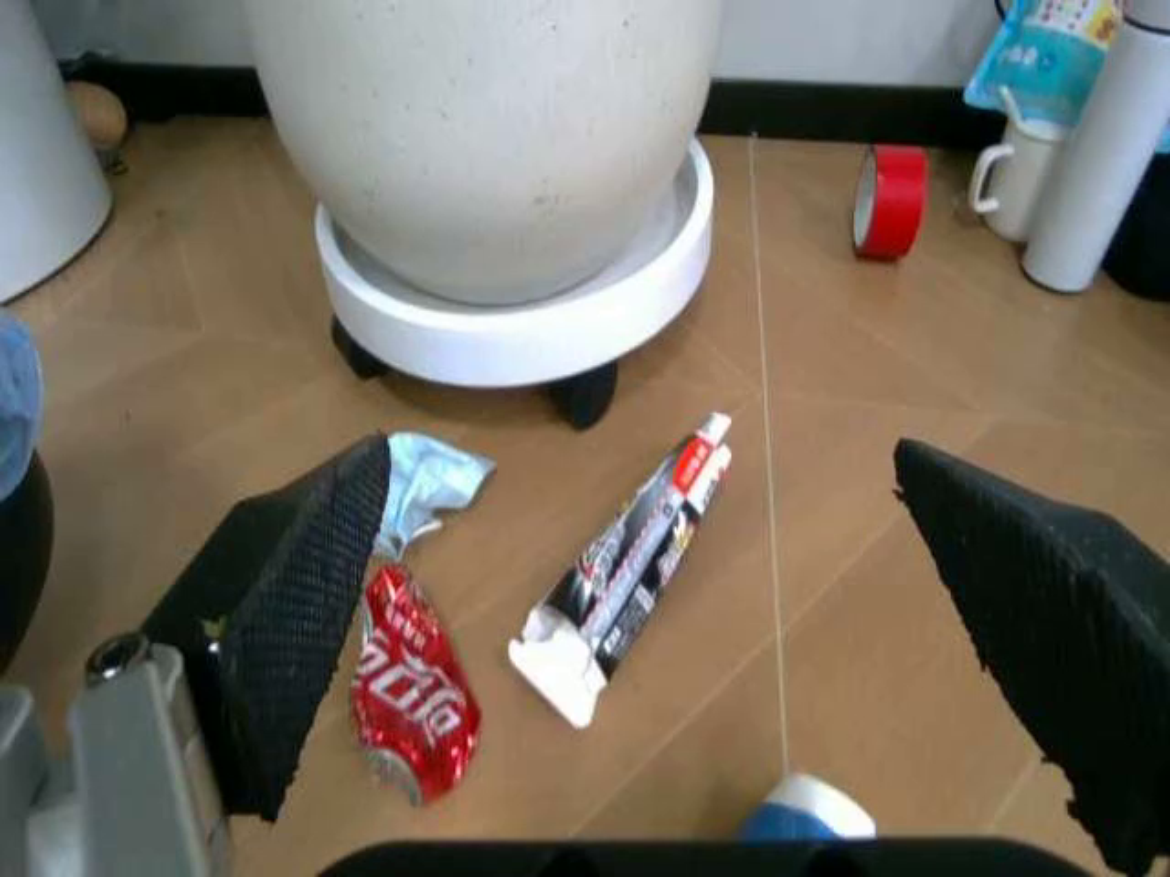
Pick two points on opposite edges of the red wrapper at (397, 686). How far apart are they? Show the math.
True size ≈ 7.2 cm
Opposite edges: (351, 707), (460, 660)
Size in the image = √((460 − 351)² + (707 − 660)²) = 119 px
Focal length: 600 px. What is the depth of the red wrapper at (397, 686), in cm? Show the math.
Depth = focal length × true size ÷ size in the image = 600 × 7.2 ÷ 119 = 36.3 cm
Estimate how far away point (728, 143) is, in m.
0.88
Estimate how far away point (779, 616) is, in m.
0.45
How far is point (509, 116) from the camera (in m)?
0.39
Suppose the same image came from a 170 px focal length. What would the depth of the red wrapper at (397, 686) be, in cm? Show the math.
Depth = focal length × true size ÷ size in the image = 170 × 7.2 ÷ 119 = 10.3 cm
